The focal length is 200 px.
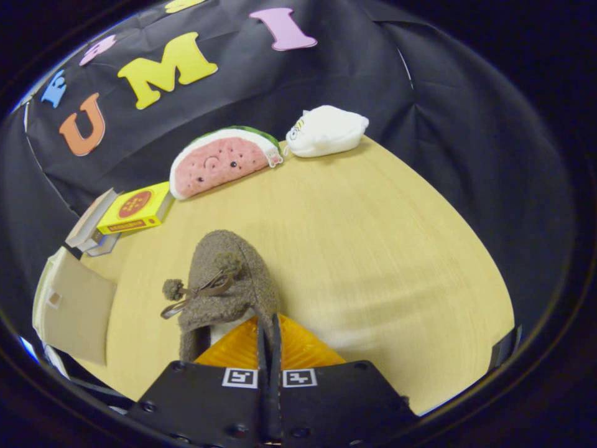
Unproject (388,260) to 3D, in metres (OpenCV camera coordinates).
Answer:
(0.120, 0.053, 0.240)

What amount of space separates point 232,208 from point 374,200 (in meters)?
0.282

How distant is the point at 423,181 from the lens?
0.344 meters

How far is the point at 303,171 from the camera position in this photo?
457 millimetres

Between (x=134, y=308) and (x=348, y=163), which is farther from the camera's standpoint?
(x=348, y=163)

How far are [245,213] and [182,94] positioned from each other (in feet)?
2.003

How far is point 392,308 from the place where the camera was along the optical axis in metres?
0.190

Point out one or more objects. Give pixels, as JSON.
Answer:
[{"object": "shoe", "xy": [227, 285]}]

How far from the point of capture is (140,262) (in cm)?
33.8

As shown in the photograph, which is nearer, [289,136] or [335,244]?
[335,244]

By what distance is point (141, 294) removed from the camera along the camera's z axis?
0.884 feet

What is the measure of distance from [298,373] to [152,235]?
503 mm

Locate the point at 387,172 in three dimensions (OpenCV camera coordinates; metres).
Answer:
(0.193, -0.126, 0.389)

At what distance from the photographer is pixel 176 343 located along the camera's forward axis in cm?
19.1

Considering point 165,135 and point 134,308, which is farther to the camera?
point 165,135

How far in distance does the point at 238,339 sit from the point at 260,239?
0.734 ft

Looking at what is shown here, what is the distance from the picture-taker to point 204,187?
0.466m

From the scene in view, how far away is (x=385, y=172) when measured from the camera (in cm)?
39.1
